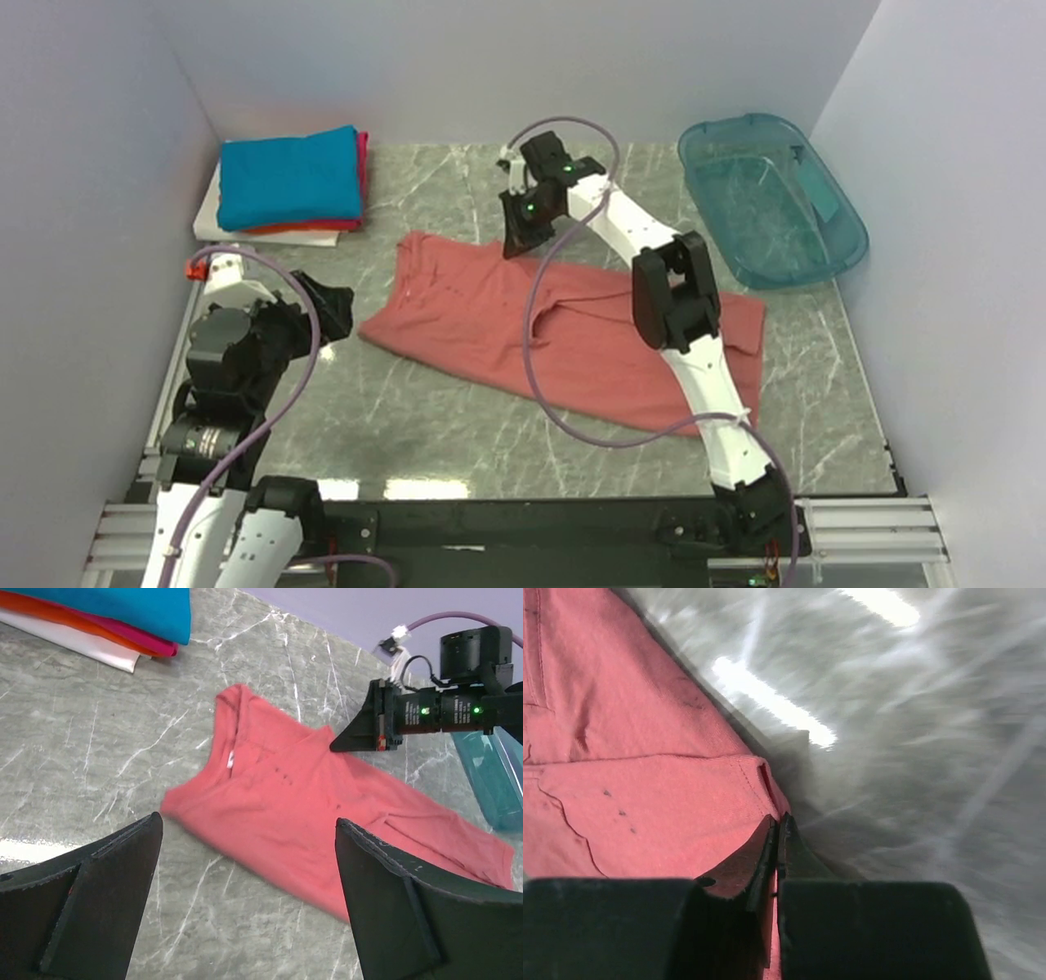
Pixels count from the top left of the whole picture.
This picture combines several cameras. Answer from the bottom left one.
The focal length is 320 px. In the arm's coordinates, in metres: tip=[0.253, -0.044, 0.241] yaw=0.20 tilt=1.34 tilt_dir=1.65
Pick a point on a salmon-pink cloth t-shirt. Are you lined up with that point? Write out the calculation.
Salmon-pink cloth t-shirt: at (310, 808)
Spot straight below the gripper: (156, 883)
Offset right in the picture ~ 0.196 m
Offset up in the picture ~ 0.115 m
Picture right, in the arm's axes = (cos(yaw), sin(yaw)) = (cos(0.20), sin(0.20)) = (0.980, 0.199)
Picture up, in the arm's axes = (-sin(yaw), cos(yaw)) = (-0.199, 0.980)
Move = offset right * picture right + offset up * picture up = 0.196 * (0.980, 0.199) + 0.115 * (-0.199, 0.980) = (0.169, 0.152) m
Target = tip + move = (0.253, -0.044) + (0.169, 0.152) = (0.422, 0.108) m
Distance to move = sqrt(0.169**2 + 0.152**2) = 0.227 m
Lined up (within 0.02 m)? 0.227 >= 0.02, so no
